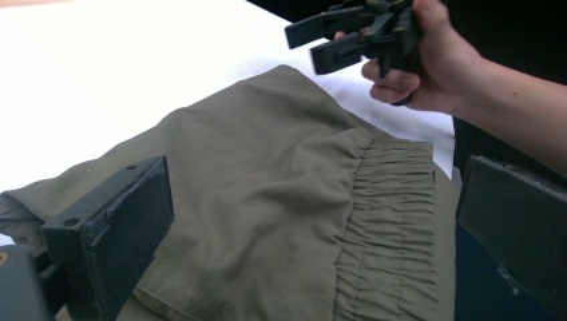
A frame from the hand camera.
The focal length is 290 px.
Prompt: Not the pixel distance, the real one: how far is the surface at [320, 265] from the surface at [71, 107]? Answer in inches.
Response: roughly 9.1 inches

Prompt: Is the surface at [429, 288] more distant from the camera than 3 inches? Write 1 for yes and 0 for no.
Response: 1

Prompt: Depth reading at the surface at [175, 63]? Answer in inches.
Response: roughly 12.8 inches

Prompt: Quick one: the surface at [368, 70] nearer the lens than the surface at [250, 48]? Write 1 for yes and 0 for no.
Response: 1

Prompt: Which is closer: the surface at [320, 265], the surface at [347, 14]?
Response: the surface at [320, 265]

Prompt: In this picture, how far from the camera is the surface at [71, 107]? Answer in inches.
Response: roughly 9.2 inches

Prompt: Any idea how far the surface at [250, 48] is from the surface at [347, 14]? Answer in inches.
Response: roughly 6.4 inches

